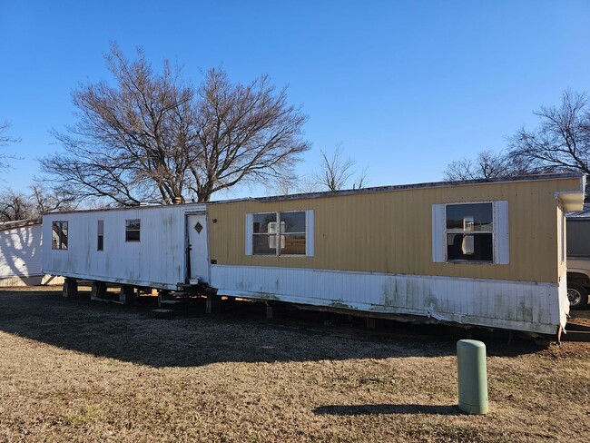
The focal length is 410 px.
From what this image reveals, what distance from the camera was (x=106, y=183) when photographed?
2044cm

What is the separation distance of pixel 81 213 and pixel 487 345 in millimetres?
12010

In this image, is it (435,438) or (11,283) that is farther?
(11,283)

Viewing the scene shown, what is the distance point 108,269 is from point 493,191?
10.5 m

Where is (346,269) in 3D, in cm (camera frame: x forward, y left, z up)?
(786, -99, -92)

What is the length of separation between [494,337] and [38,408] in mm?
6690

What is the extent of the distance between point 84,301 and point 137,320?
181 inches

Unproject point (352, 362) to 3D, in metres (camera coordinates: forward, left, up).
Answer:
(5.88, -0.83, -2.04)

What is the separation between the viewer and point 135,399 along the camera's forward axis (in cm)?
443

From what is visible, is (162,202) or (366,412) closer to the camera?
(366,412)

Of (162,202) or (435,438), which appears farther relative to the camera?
(162,202)

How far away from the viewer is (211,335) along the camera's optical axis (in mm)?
7617

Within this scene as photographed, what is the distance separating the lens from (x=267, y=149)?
23250mm

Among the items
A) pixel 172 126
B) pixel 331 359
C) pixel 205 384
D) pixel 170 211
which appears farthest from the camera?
pixel 172 126

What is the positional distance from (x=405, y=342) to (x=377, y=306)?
805mm

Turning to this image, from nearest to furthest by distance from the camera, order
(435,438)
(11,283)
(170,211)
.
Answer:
(435,438), (170,211), (11,283)

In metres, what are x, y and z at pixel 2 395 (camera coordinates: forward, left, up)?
(4.57, 3.29, -1.96)

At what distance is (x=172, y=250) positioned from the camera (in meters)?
10.4

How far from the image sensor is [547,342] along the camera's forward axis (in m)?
6.39

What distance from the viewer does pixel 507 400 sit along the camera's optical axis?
4422 mm

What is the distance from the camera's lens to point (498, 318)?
630 cm

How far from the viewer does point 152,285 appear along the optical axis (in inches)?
428

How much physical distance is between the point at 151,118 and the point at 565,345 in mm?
19844
